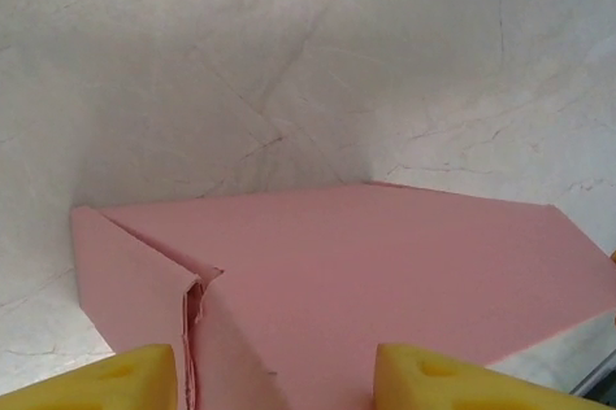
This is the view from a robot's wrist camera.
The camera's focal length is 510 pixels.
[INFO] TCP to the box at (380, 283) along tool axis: 0.037 metres
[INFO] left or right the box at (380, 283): right
